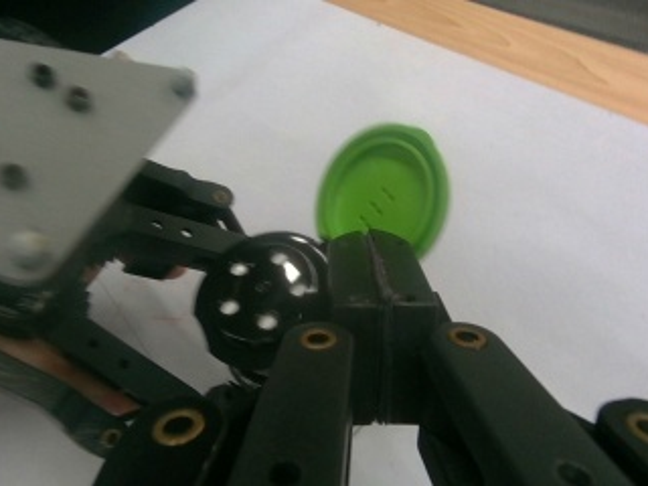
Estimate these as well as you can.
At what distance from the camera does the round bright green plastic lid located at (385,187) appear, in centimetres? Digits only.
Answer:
12.7
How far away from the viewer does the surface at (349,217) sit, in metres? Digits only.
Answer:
0.134
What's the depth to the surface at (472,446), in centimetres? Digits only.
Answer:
6.5
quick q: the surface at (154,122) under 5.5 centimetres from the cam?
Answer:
nope
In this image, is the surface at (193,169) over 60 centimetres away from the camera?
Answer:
nope
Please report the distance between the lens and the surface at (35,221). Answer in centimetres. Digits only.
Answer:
6.4
